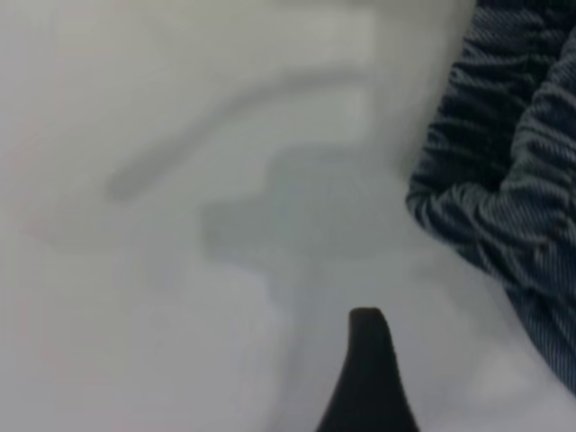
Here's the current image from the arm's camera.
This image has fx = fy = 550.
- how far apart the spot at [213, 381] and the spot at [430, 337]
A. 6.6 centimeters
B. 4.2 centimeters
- A
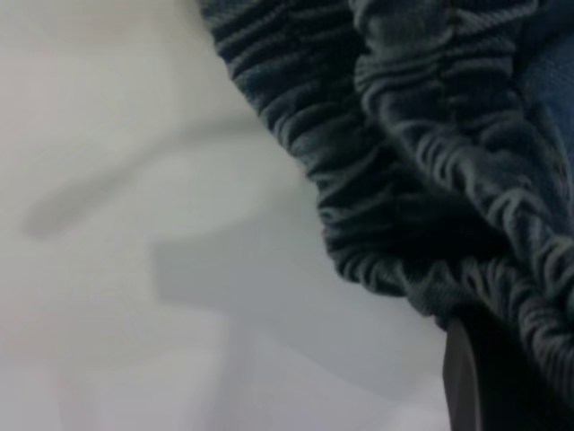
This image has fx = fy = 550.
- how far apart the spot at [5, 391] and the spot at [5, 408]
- 0.5 centimeters
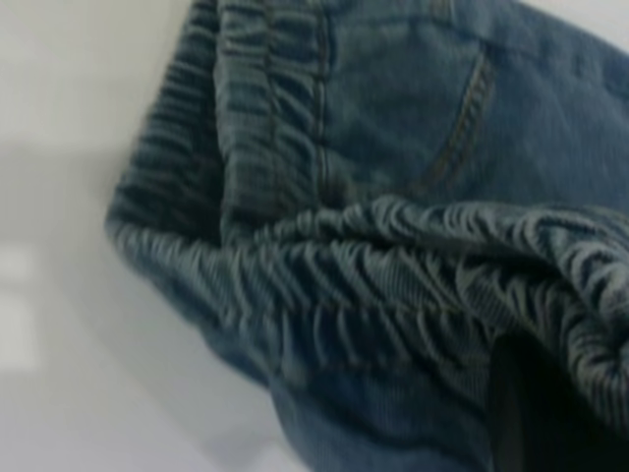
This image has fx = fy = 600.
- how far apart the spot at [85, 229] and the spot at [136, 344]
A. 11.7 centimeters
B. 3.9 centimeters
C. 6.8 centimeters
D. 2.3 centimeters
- B
